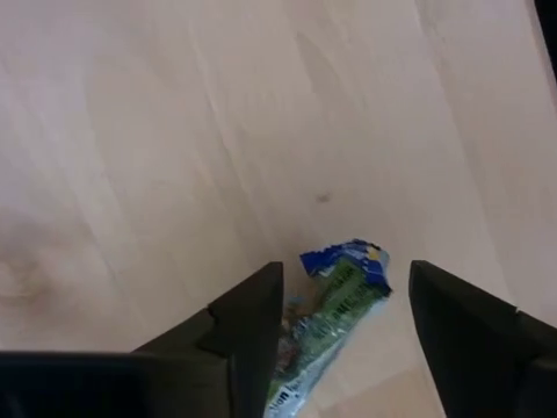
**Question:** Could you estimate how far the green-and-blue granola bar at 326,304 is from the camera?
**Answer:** 11.4 centimetres

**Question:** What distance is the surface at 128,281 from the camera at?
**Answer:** 14.3 centimetres

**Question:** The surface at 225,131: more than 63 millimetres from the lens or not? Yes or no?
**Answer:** yes

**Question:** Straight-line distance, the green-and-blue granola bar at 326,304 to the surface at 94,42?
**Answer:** 11.9 centimetres

